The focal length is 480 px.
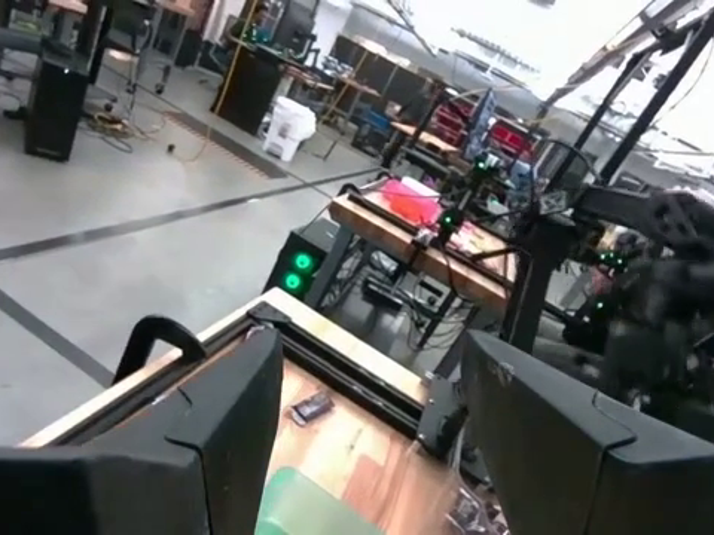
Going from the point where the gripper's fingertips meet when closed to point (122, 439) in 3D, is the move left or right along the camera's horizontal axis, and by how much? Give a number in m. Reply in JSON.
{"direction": "left", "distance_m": 0.034}

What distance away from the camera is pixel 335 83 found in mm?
5694

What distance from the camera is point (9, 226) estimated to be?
2158 millimetres

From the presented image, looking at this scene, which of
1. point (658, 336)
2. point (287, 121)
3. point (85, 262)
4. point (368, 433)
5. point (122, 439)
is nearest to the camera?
point (122, 439)

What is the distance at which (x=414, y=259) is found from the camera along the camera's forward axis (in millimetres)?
1731

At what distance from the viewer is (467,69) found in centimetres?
526.5

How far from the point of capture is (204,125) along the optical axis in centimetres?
524.1

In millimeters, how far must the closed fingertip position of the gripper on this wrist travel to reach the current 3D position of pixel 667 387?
448

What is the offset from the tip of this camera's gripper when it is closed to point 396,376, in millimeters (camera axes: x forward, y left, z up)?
(728, -63, -169)

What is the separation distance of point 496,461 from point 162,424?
0.059 meters

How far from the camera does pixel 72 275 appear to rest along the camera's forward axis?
206.8 centimetres

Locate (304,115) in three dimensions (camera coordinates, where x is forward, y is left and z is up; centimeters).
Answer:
(526.9, 58.4, 167.2)

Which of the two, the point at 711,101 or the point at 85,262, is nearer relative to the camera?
the point at 85,262

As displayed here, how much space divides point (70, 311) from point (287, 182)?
3239mm

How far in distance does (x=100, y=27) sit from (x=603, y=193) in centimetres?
401.9

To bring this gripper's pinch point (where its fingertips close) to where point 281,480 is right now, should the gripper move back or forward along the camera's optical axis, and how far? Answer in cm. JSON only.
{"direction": "forward", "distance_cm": 36.4}

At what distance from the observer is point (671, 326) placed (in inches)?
17.89

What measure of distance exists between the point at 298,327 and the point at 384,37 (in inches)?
211.24

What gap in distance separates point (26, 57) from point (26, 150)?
89.7cm

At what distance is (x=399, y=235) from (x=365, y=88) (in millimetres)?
4288

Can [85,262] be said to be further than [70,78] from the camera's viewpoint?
No

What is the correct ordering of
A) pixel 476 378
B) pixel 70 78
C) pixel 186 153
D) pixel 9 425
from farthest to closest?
pixel 186 153 > pixel 70 78 > pixel 9 425 > pixel 476 378

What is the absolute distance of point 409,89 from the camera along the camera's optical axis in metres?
5.528

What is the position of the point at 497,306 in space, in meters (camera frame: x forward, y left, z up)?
(1.650, -0.473, -0.133)

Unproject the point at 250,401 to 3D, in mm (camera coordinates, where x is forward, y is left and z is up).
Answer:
(75, 17, -21)

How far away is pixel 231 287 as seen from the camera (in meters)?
2.635

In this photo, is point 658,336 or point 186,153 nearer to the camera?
point 658,336
